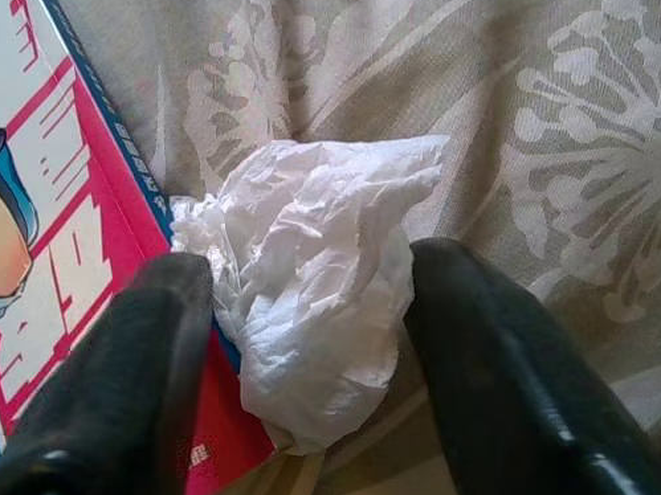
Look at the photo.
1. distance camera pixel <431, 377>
Around 9.9 cm.
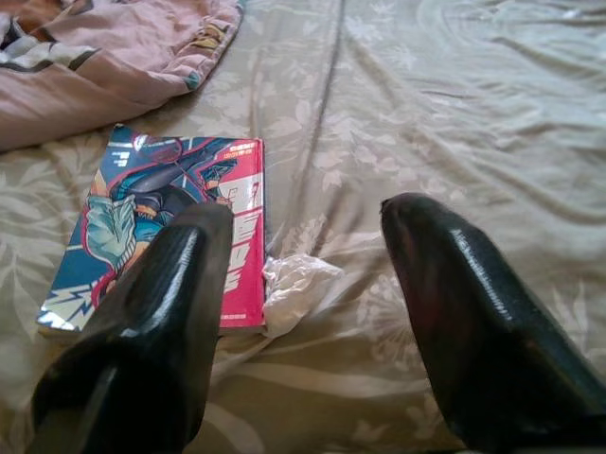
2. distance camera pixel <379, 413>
Around 27.3 cm.
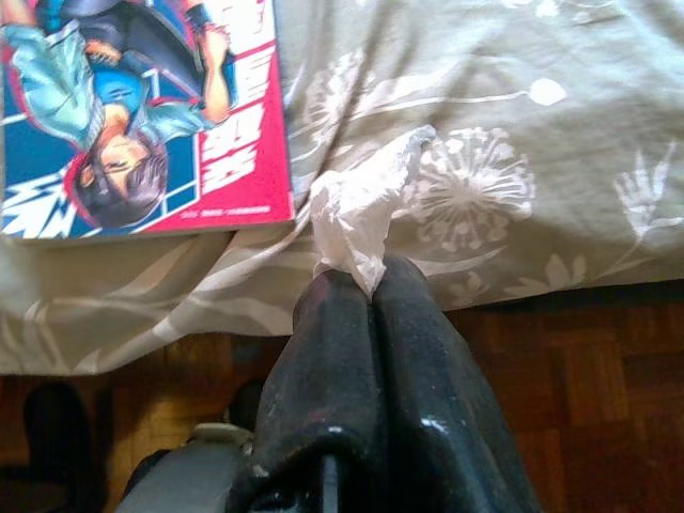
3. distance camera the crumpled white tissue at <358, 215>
Around 8.6 cm.
